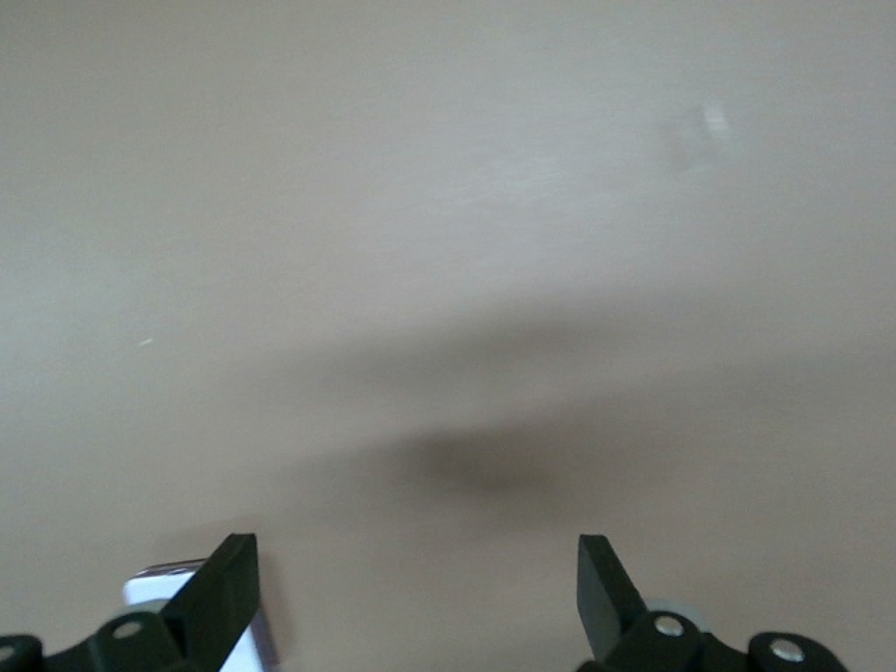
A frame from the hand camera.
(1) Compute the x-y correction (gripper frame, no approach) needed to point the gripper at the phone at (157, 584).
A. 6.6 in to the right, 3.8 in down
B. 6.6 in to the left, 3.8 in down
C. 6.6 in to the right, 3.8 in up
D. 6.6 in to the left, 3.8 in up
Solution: B. 6.6 in to the left, 3.8 in down
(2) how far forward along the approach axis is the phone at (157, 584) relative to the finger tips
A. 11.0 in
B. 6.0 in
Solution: B. 6.0 in
